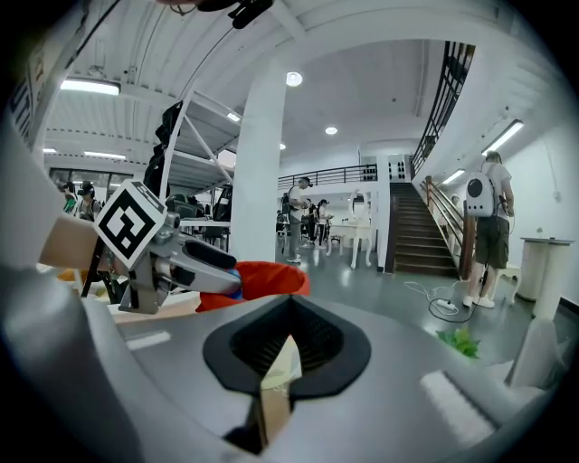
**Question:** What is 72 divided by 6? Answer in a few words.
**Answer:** Twelve

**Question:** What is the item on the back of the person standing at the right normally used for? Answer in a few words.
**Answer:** Carrying belongings

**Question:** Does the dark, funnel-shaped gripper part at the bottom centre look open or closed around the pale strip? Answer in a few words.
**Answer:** Closed around it

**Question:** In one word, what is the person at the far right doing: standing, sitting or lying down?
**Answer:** Standing

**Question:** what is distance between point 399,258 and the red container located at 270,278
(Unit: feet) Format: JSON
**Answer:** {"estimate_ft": 9.1}

